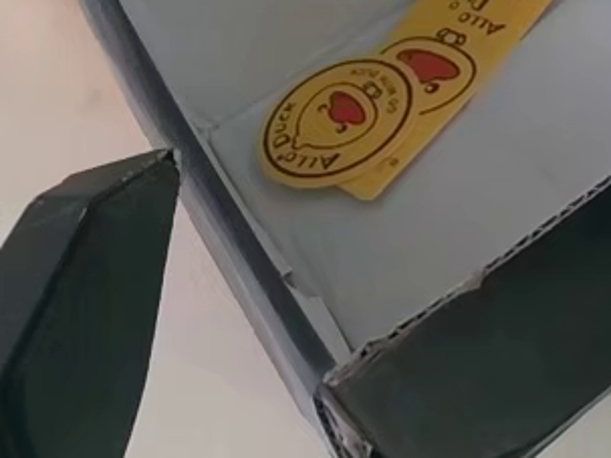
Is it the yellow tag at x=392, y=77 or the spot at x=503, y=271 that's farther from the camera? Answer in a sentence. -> The yellow tag at x=392, y=77 is more distant.
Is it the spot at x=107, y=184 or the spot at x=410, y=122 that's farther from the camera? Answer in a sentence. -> The spot at x=410, y=122 is more distant.
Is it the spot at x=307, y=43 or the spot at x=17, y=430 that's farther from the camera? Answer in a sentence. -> The spot at x=307, y=43 is more distant.
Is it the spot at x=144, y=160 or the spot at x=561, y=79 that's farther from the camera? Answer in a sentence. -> The spot at x=561, y=79 is more distant.
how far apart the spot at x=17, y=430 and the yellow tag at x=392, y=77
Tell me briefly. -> Around 6.3 inches.
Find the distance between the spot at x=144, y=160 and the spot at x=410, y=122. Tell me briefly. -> Estimated: 4.7 inches.
